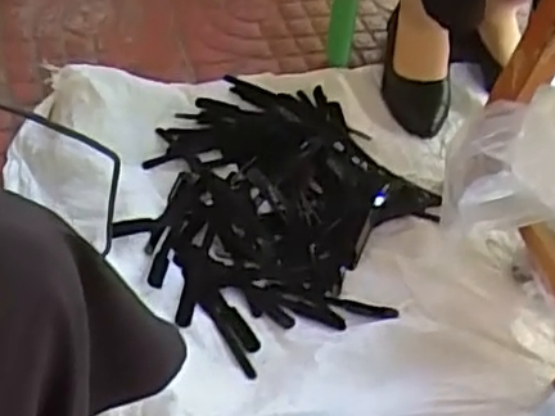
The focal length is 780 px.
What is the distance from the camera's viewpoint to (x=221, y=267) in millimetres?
826

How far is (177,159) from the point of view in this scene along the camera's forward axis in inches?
36.25

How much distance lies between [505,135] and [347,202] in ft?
0.63

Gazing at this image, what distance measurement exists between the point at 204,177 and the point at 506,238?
34.9 centimetres

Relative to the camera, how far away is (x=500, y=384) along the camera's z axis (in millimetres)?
804

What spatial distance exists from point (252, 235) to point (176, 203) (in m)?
0.09

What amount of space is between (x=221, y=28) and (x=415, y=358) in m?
0.58

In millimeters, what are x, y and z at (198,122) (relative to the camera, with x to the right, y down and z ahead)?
(-97, -104, 944)

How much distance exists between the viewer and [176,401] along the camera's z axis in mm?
700

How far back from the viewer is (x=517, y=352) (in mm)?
833

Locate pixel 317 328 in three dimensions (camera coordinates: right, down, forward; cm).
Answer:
(3.9, 11.9, 79.7)

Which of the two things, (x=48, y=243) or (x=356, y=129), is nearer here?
(x=48, y=243)

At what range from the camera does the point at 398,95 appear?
101.3 cm

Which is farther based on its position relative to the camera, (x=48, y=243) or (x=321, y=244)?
(x=321, y=244)

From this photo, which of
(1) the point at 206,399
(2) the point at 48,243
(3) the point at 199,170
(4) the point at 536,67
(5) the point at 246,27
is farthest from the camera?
(5) the point at 246,27

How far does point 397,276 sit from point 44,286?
0.58 m

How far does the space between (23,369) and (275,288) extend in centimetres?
50.2

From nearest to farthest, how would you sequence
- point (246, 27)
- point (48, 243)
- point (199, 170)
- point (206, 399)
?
point (48, 243) < point (206, 399) < point (199, 170) < point (246, 27)

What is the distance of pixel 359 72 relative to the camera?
1.04 meters

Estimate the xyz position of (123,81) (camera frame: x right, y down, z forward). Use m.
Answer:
(-0.183, -0.151, 0.913)

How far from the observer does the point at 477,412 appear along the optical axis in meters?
0.78

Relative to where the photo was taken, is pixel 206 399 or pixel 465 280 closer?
pixel 206 399

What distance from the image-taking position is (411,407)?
762mm
